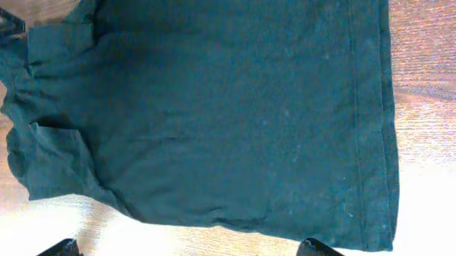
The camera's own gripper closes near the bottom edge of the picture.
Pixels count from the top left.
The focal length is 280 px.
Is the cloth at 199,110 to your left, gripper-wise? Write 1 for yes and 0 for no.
0
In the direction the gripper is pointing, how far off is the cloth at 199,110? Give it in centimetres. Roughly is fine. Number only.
26
